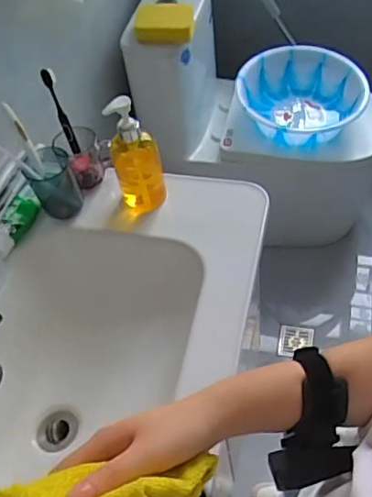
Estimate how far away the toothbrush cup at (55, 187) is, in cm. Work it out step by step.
Edge pixels: (38, 148), (69, 218)
Physical span ≈ 12.4 cm
Span in pixels = √((69 − 38)² + (218 − 148)²) = 77 px
Focal length ≈ 540 px
Distance = focal length × physical span ÷ span in pixels = 540 × 12.4 ÷ 77 = 87.0 cm
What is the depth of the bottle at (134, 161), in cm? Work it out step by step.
Edge pixels: (117, 96), (151, 211)
Physical span ≈ 18.5 cm
Span in pixels = √((151 − 117)² + (211 − 96)²) = 120 px
Distance = focal length × physical span ÷ span in pixels = 540 × 18.5 ÷ 120 = 83.2 cm
